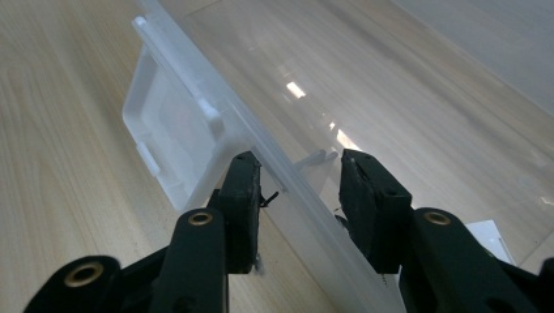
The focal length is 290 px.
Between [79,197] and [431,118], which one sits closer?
[79,197]

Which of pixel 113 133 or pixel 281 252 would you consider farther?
pixel 113 133

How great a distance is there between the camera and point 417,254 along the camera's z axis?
0.215ft

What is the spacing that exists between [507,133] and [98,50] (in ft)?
1.095

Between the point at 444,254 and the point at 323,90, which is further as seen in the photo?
the point at 323,90

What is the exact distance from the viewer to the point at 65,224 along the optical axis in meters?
0.177

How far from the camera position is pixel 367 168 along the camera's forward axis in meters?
0.088

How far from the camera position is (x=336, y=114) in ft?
0.697

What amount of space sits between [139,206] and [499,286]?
0.184 m

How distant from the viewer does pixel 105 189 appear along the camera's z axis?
18.8 cm

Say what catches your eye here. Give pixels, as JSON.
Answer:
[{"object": "latch", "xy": [170, 131]}]

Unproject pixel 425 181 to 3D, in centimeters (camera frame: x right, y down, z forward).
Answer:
(9.9, 1.7, 18.8)

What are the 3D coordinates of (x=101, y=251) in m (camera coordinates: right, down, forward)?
(-0.106, 0.057, 0.170)

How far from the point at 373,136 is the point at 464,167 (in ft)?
0.210

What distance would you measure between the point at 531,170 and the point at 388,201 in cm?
18.6

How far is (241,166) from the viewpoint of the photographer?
0.090 metres

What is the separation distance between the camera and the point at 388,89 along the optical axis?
0.731 feet

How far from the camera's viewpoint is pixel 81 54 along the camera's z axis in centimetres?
24.4
